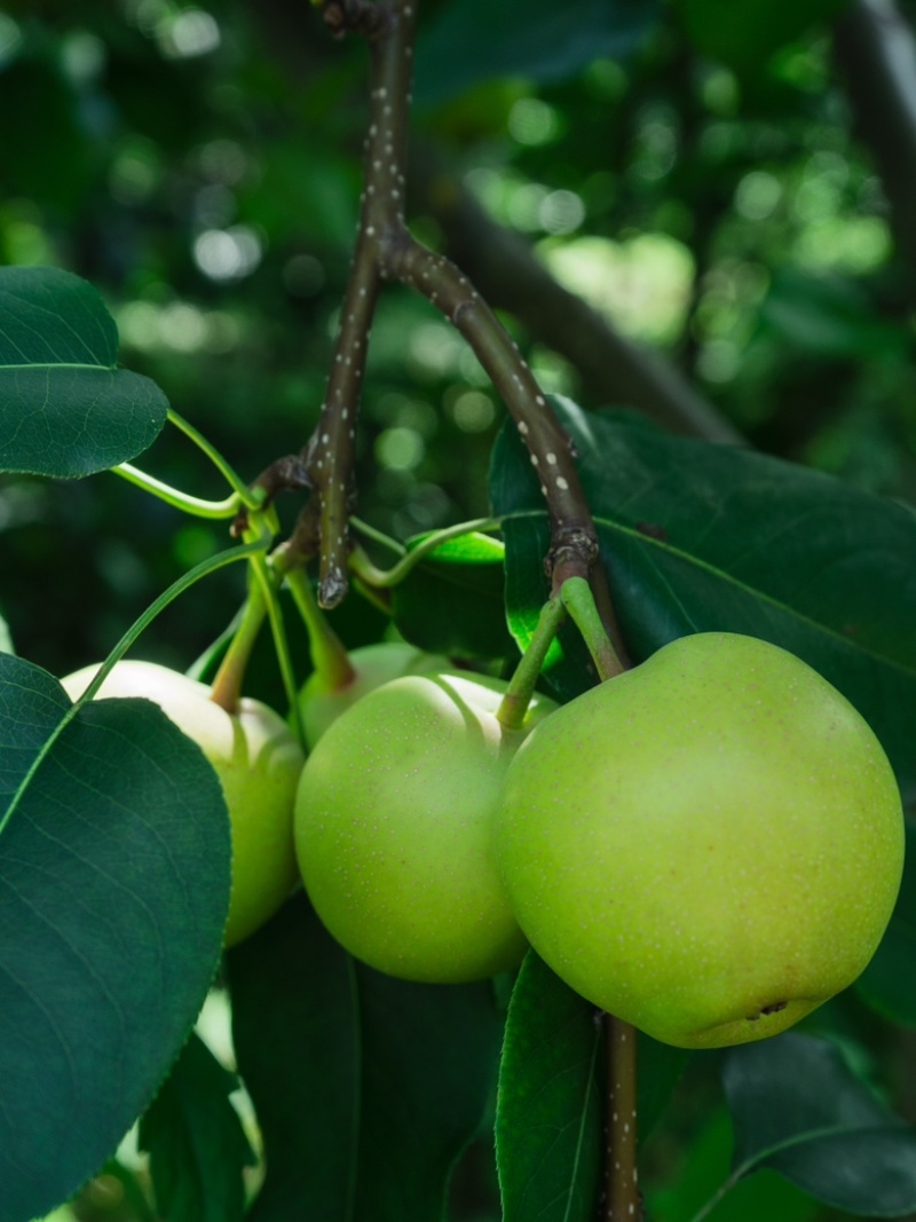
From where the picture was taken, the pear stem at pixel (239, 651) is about 38.4 cm away.
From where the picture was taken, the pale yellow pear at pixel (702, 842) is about 29.6 cm away.
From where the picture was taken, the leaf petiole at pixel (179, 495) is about 38.3 cm away.
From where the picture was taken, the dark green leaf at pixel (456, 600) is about 39.0 cm away.
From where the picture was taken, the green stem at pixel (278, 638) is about 38.8 cm away.
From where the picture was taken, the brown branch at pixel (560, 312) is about 68.5 cm away.
